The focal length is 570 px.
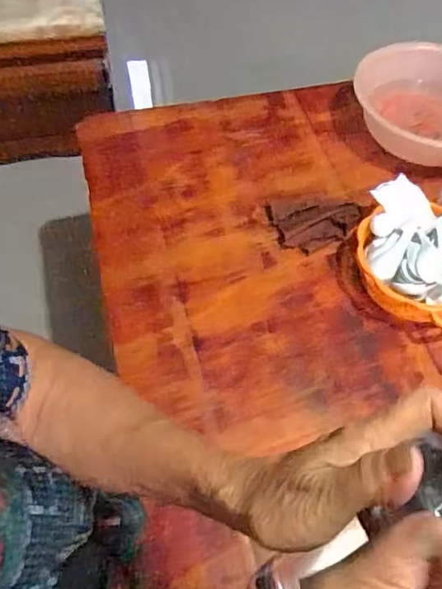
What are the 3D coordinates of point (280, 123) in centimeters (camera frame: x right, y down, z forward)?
(12.8, -36.4, 117.2)

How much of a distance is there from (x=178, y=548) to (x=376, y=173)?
2.398 feet

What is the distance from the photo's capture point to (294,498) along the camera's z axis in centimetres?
26.7

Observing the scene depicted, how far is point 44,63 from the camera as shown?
1549 millimetres

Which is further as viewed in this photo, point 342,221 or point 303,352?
point 342,221

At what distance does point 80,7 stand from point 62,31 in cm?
7.9

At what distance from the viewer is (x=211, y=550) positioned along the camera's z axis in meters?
0.744

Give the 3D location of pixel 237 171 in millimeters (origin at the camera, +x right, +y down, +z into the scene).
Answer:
(35, -242, 1092)

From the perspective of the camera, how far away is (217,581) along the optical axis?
0.721 metres

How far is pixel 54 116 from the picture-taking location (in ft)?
5.562

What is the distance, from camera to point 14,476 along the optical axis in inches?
13.18

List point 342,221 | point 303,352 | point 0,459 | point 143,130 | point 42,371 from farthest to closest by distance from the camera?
point 143,130
point 342,221
point 303,352
point 42,371
point 0,459

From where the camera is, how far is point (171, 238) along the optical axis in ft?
3.312

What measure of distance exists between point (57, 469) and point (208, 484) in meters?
0.117

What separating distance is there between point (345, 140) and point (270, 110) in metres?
0.172

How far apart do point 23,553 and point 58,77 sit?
1513 mm

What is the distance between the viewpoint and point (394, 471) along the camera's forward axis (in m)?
0.231

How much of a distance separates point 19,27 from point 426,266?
47.85 inches

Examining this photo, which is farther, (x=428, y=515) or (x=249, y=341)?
(x=249, y=341)

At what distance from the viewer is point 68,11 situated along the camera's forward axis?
57.02 inches

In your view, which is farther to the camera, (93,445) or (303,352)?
(303,352)

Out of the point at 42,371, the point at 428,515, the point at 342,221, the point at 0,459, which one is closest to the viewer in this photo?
the point at 428,515

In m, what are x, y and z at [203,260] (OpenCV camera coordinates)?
(-0.027, -0.062, 0.984)
